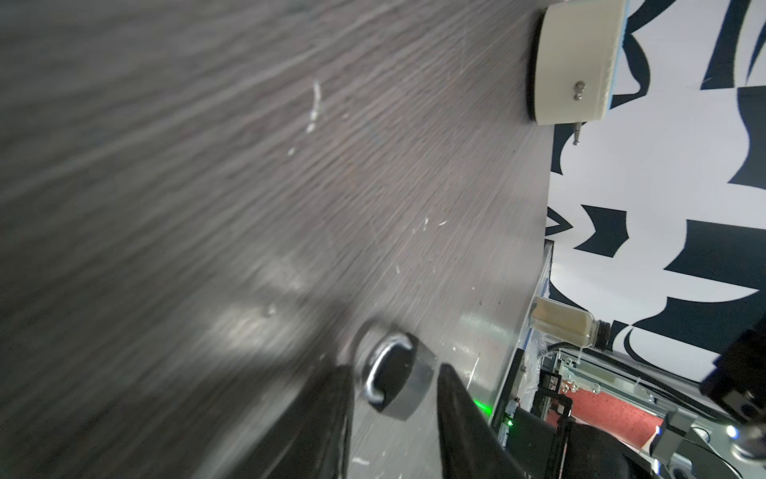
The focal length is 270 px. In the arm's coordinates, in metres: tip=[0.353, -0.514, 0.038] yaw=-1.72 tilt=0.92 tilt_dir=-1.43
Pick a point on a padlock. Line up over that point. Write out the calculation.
Padlock: at (408, 391)
Going straight down, the gripper lands at: (356, 362)
Error right in the picture ≈ 0.017 m
Error up in the picture ≈ -0.018 m
Picture right, in the arm's axes = (cos(yaw), sin(yaw)) = (cos(-1.72), sin(-1.72)) = (-0.149, -0.989)
Picture up, in the arm's axes = (-sin(yaw), cos(yaw)) = (0.989, -0.149)
Move = error right × picture right + error up × picture up = 0.017 × (-0.149, -0.989) + (-0.018) × (0.989, -0.149) = (-0.020, -0.014) m
Goal = tip + move = (0.353, -0.514) + (-0.020, -0.014) = (0.333, -0.528) m
Distance to move = √((-0.020)² + (-0.014)²) = 0.024 m
Lined up before moving (within 0.02 m)? 0.024 ≥ 0.02, so no
